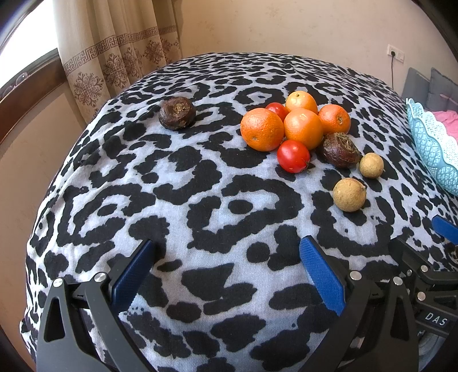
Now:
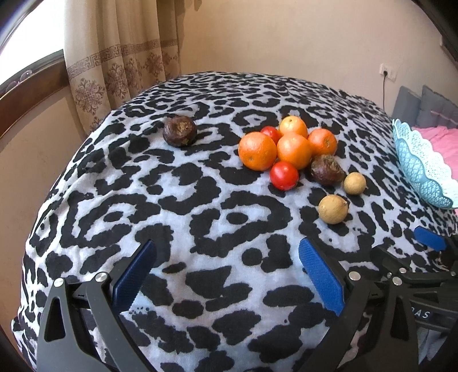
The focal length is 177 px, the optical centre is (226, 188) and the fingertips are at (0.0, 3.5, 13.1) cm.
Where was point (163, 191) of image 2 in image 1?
[158, 178]
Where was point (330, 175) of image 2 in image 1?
[344, 156]
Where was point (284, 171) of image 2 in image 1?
[293, 151]
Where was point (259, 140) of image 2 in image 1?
[263, 117]
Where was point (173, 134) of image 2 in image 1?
[169, 116]
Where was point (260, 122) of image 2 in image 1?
[265, 100]
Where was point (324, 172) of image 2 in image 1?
[338, 151]
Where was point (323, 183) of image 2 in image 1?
[337, 164]
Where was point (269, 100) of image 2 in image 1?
[274, 77]
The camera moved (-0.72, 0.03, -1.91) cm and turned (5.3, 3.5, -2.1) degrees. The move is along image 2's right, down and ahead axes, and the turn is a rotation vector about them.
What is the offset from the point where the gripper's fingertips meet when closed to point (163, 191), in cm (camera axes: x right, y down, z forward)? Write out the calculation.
In image 1: (158, 178)
Lens distortion: small
Without the rotation = (158, 178) rotated by (-5.3, -3.5, 2.1) degrees = (146, 192)
Disparity in x = 146 - 163 = -17 px
Pixels from centre = 146 - 226 = -80 px
Depth = (focal length * move right - pixels from centre * move ahead) / disparity = (177 * (-0.72) - (-80) * (-1.91)) / (-17) = (-127.44 - 152.8) / (-17) = -280.24 / (-17) = 16.5 cm
Right of the camera ≈ -6.3 cm
Down from the camera ≈ 0.2 cm
From the fingertips = (right, down, depth) - fingertips = (-6.3, 0.2, 16.5) - (0.0, 3.5, 13.1) = (-6.3, -3.3, 3.4) cm
If I closed now, would that point be between the fingertips? no
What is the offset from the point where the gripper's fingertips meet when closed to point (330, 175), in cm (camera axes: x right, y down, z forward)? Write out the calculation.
In image 1: (344, 156)
Lens distortion: too large to triangulate
Depth ≈ 15.9 cm
Right of the camera ≈ 10.6 cm
Down from the camera ≈ -1.3 cm
From the fingertips = (right, down, depth) - fingertips = (10.6, -1.3, 15.9) - (0.0, 3.5, 13.1) = (10.6, -4.8, 2.8) cm
If I closed now, would that point be between the fingertips? no
